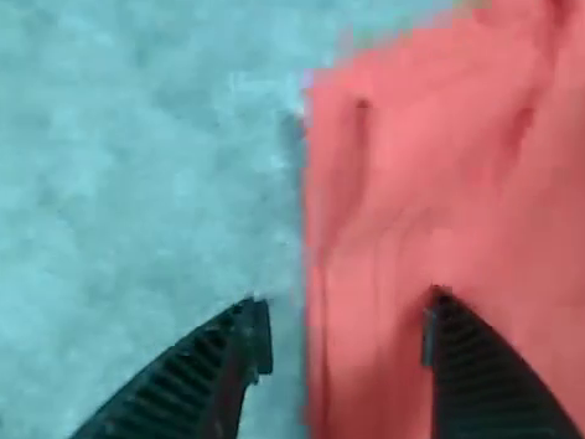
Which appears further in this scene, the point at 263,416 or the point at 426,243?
the point at 263,416

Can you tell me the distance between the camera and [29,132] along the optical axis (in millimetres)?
118

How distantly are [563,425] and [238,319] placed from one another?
6.1cm

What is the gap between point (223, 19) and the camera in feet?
0.345

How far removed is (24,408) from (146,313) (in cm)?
4.8

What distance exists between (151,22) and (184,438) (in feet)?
0.241

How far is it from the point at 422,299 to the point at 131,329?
0.071 metres

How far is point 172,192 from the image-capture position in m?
0.123

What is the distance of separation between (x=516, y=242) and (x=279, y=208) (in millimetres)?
55

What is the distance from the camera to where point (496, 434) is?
0.275 ft

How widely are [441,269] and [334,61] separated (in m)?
0.054

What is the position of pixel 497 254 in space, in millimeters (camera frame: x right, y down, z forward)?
(47, 8, 129)

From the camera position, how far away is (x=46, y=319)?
5.53 inches

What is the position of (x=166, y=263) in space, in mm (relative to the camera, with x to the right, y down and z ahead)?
(-29, 10, 131)

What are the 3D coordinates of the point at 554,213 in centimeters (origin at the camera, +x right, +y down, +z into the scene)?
(5.9, -0.1, 12.5)

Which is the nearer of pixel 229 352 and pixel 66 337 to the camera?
pixel 229 352

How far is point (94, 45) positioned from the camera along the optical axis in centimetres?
10.9

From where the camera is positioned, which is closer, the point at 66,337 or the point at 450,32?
the point at 450,32

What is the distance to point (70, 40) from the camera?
10.9cm

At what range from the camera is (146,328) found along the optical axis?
0.459ft

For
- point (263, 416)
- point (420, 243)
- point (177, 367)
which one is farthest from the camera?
point (263, 416)

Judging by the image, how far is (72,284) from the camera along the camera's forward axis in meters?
0.136

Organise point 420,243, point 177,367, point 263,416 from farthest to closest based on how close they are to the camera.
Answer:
point 263,416 → point 420,243 → point 177,367
